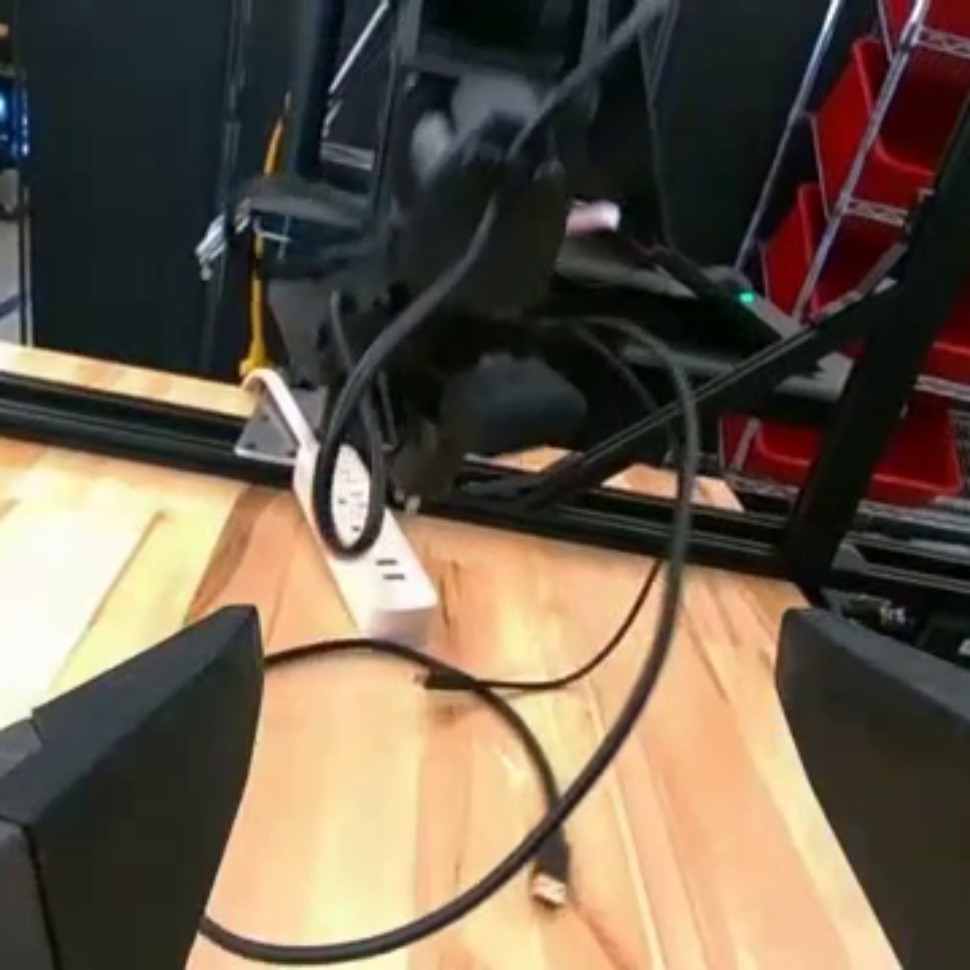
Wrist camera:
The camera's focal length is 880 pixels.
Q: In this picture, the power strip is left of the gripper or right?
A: Left
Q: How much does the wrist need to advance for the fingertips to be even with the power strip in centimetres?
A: 35.6 cm
